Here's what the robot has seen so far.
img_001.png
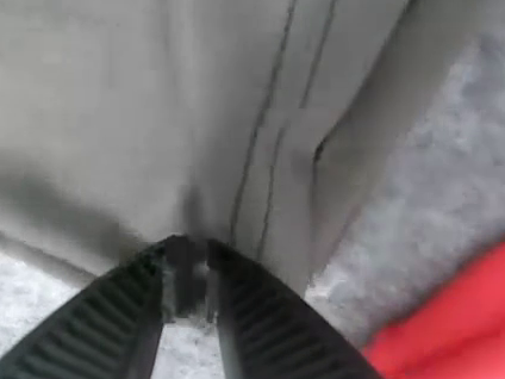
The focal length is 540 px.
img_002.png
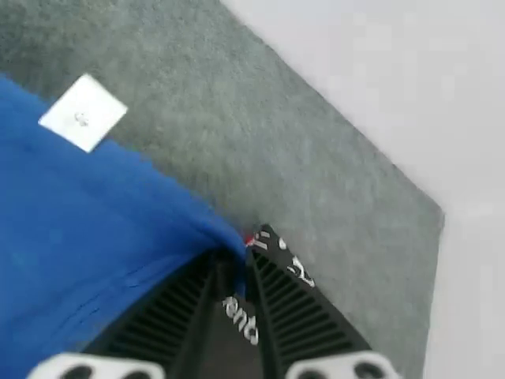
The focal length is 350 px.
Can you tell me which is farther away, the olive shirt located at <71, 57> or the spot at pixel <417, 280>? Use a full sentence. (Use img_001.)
Comparing the olive shirt located at <71, 57> with the spot at pixel <417, 280>, the object at greater depth is the spot at pixel <417, 280>.

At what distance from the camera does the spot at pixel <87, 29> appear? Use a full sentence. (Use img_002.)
The spot at pixel <87, 29> has a depth from the camera of 0.310 m.

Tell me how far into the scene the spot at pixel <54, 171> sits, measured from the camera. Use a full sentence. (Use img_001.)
From where the picture was taken, the spot at pixel <54, 171> is about 0.131 m away.

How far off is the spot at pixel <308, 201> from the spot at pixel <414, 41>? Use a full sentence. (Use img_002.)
Taking depth into account, the spot at pixel <414, 41> and the spot at pixel <308, 201> are 0.204 m apart.

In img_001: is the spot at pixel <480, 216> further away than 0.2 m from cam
No

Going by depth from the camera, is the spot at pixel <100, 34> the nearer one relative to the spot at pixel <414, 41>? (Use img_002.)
Yes

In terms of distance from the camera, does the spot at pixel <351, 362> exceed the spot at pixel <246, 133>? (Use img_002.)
No

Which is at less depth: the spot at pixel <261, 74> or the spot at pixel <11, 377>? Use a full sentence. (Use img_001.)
Checking the spot at pixel <261, 74> against the spot at pixel <11, 377>, the one with less depth is the spot at pixel <11, 377>.

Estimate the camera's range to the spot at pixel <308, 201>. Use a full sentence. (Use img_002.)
The spot at pixel <308, 201> appears at a camera distance of 0.422 m.

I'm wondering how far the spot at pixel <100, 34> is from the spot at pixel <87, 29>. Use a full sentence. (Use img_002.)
The real-world distance between the spot at pixel <87, 29> and the spot at pixel <100, 34> is approximately 0.010 m.

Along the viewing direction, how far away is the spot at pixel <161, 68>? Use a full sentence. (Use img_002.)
The range from the camera to the spot at pixel <161, 68> is 0.344 m.

